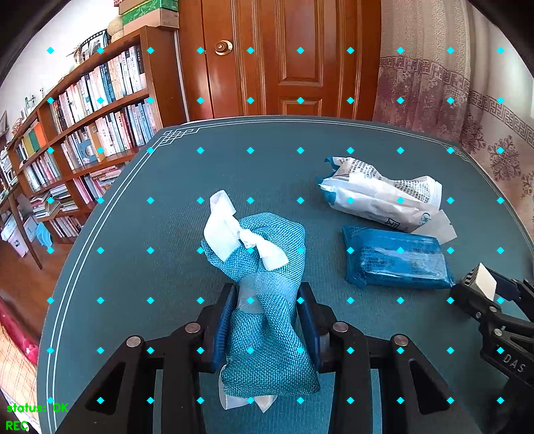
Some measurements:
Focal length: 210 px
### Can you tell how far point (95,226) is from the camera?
Around 19.2 centimeters

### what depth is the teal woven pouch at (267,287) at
Around 9.3 centimeters

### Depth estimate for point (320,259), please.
Around 15.7 centimeters

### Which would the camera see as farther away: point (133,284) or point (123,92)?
Point (123,92)

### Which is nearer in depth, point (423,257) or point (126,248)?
Point (423,257)

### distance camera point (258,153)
Around 26.6 centimeters

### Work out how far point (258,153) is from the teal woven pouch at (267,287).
Around 22.1 centimeters

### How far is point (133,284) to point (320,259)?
Around 15.9 centimeters

